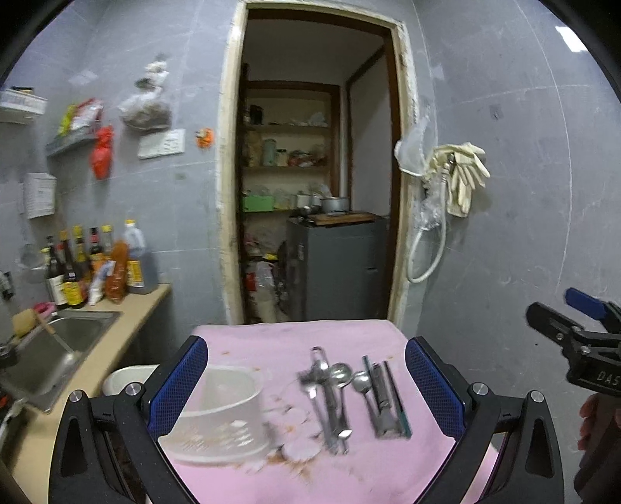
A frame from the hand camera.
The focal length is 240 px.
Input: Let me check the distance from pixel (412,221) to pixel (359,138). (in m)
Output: 1.05 m.
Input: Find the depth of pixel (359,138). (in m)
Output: 1.57 m.
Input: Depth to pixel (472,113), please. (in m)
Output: 0.55 m.
